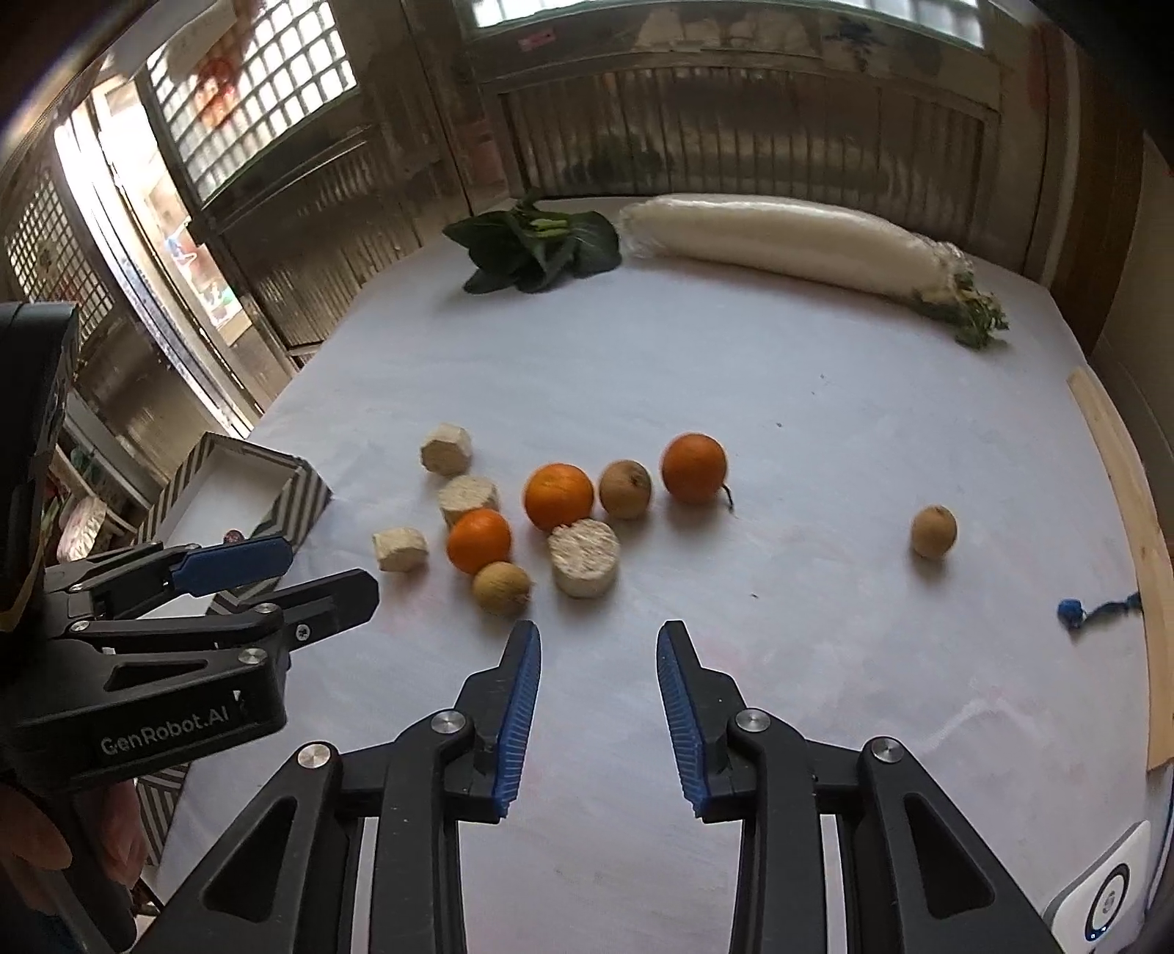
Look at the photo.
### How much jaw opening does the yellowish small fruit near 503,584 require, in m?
approx. 0.025 m

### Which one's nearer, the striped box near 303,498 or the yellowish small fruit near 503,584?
the yellowish small fruit

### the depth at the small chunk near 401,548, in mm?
approx. 206 mm

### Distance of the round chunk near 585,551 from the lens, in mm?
approx. 190 mm

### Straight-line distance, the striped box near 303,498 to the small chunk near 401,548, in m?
approx. 0.103 m

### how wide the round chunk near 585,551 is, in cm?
approx. 2.8 cm

